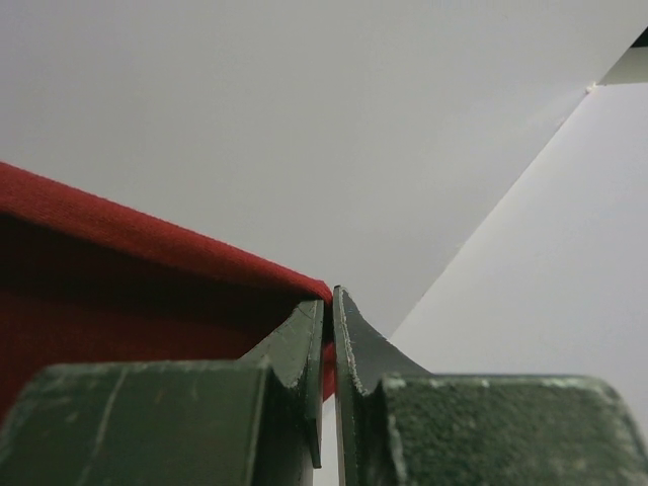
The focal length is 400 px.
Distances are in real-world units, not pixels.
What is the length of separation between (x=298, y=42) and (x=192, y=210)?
0.22 m

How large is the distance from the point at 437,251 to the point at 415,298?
0.09m

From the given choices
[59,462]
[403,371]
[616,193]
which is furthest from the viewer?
[616,193]

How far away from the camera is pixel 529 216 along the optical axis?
54.3 cm

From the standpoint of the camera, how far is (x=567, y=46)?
0.50 meters

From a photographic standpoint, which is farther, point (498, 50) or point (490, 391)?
point (498, 50)

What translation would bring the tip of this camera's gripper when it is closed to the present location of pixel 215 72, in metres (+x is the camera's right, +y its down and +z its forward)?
(-0.116, -0.196, 0.249)

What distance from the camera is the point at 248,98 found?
16.60 inches

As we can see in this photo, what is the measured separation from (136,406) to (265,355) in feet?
0.18

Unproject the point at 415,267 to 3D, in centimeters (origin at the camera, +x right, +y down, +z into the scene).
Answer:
(12.8, 2.8, 61.1)

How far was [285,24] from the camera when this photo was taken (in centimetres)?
40.3

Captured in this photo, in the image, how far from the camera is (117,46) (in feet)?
1.19

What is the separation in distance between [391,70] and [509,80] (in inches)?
6.51

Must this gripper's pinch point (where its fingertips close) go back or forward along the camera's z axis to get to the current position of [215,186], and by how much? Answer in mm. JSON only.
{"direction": "forward", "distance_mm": 307}

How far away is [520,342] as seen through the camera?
47.9 centimetres

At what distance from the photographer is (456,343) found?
0.55 m

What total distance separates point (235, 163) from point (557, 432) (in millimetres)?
454

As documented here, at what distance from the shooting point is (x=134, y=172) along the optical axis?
0.42 m

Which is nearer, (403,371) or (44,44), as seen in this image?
(403,371)

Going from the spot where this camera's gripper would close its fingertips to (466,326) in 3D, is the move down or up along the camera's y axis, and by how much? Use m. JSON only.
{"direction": "down", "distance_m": 0.089}

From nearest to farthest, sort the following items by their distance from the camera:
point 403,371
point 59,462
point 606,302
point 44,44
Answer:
point 59,462, point 403,371, point 44,44, point 606,302

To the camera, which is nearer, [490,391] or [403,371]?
[490,391]

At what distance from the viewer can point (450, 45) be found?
45.9cm

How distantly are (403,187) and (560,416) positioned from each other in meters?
0.52

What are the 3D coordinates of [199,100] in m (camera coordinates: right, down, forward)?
(-0.136, -0.152, 0.406)

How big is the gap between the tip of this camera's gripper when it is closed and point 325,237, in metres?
0.40

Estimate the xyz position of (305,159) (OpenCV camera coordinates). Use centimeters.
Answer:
(-3.2, -10.8, 47.9)
